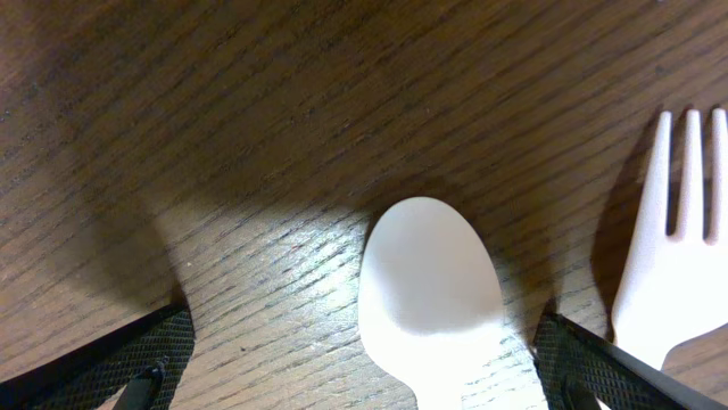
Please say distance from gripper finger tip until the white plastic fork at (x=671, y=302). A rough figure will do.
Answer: The gap is 7 cm.
